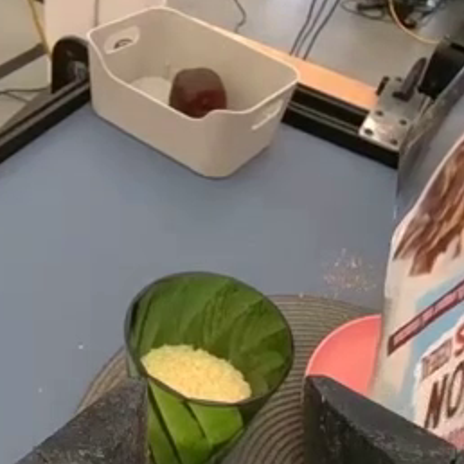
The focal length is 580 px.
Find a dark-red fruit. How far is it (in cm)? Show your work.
Location: (198, 94)
Opposite edges: (171, 92), (225, 92)
Size in the image = 225 - 171 = 54 px
Real size ≈ 5.8 cm
Distance from the camera = focal length × real size / size in the image = 580 × 5.8 / 54 = 62.3 cm
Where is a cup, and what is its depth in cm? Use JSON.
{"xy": [209, 371], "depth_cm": 35.5}
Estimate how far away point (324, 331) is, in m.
0.478
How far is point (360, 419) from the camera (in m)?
0.084
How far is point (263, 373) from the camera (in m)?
0.337
